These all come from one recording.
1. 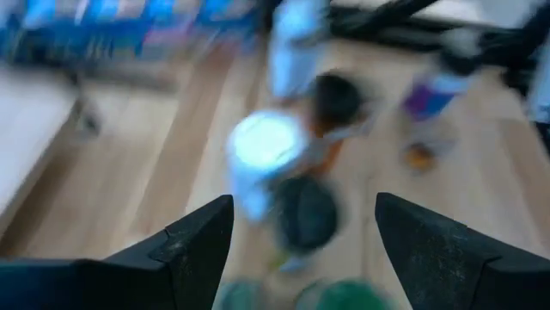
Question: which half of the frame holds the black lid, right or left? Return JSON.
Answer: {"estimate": "right"}

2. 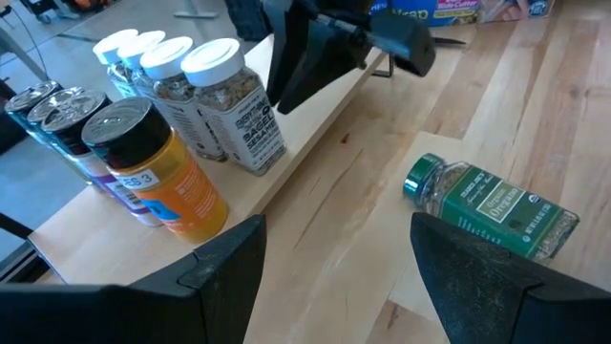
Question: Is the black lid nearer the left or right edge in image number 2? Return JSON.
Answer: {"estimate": "left"}

